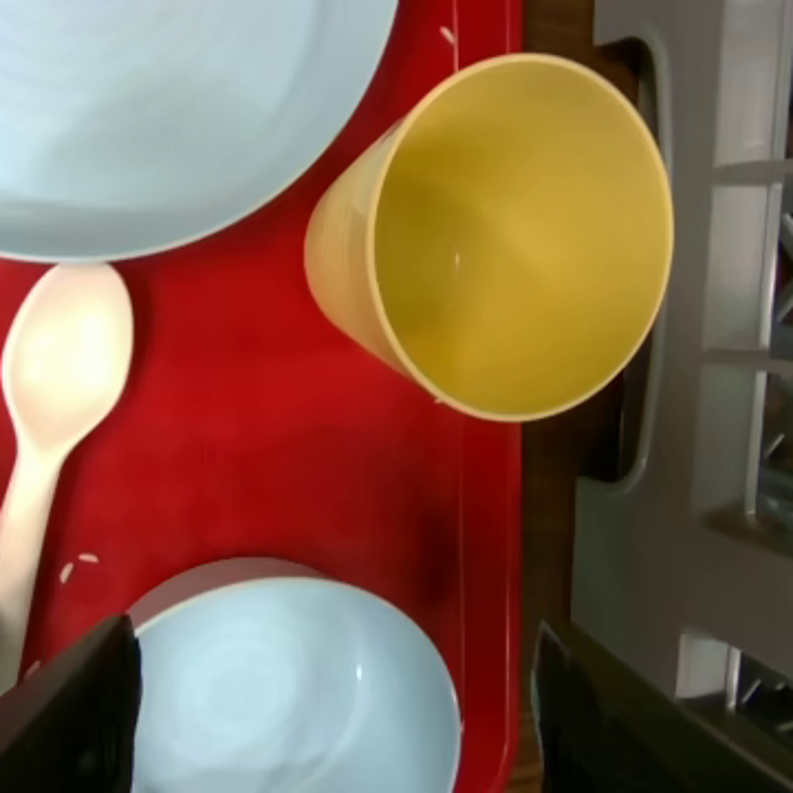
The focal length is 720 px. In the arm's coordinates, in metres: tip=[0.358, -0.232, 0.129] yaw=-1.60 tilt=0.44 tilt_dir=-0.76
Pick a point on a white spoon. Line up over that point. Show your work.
White spoon: pixel (69, 333)
Where the gripper would land: (207, 451)
Gap right in the picture ~ -0.038 m
Gap up in the picture ~ 0.038 m
Picture right, in the arm's axes = (cos(yaw), sin(yaw)) = (cos(-1.60), sin(-1.60)) = (-0.029, -1.000)
Picture up, in the arm's axes = (-sin(yaw), cos(yaw)) = (1.000, -0.029)
Move = gap right * picture right + gap up * picture up = -0.038 * (-0.029, -1.000) + 0.038 * (1.000, -0.029) = (0.039, 0.037) m
Goal = tip + move = (0.358, -0.232) + (0.039, 0.037) = (0.397, -0.195) m
Length of the move = sqrt(0.039**2 + 0.037**2) = 0.054 m
Lined up before moving (within 0.02 m)? 0.054 >= 0.02, so no
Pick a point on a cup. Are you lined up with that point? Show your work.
Cup: pixel (490, 230)
Where the gripper would land: (207, 451)
Gap right in the picture ~ 0.082 m
Gap up in the picture ~ 0.068 m
Picture right, in the arm's axes = (cos(yaw), sin(yaw)) = (cos(-1.60), sin(-1.60)) = (-0.029, -1.000)
Picture up, in the arm's axes = (-sin(yaw), cos(yaw)) = (1.000, -0.029)
Move = gap right * picture right + gap up * picture up = 0.082 * (-0.029, -1.000) + 0.068 * (1.000, -0.029) = (0.066, -0.084) m
Goal = tip + move = (0.358, -0.232) + (0.066, -0.084) = (0.424, -0.316) m
Length of the move = sqrt(0.066**2 + (-0.084)**2) = 0.107 m
Lined up (within 0.02 m)? 0.107 >= 0.02, so no
